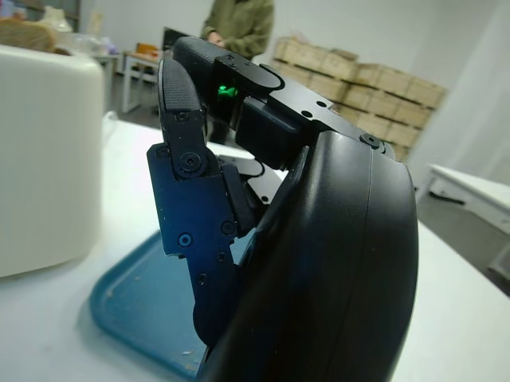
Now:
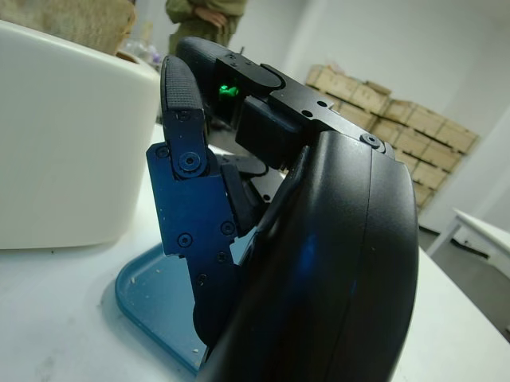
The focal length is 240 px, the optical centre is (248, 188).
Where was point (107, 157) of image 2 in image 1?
[51, 168]
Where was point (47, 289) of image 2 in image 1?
[16, 319]
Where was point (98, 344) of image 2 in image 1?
[80, 367]
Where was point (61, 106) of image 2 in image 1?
out of view
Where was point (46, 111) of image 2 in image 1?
out of view
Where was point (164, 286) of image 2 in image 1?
[145, 293]
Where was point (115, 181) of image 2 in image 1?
[68, 193]
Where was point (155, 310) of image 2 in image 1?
[138, 320]
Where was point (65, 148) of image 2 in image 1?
out of view
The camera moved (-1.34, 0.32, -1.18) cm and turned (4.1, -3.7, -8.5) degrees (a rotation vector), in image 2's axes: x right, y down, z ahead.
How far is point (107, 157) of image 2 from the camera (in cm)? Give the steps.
Match in image 1: (51, 168)
Lens distortion: small
With the camera's turn undone = (51, 168) rotated by (-4.1, 3.7, 8.5) degrees = (80, 160)
Shift in x = 80 - 107 = -27 px
Pixels from centre = 80 - 248 = -168 px
Depth = (focal length × move right - pixels from centre × move ahead) / shift = (240 × (-1.34) - (-168) × (-1.18)) / (-27) = (-321.6 - 198.24) / (-27) = -519.84 / (-27) = 19.3 cm
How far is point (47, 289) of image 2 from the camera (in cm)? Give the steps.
Match in image 1: (16, 319)
Lens distortion: too large to triangulate
Depth by eye ≈ 18.4 cm
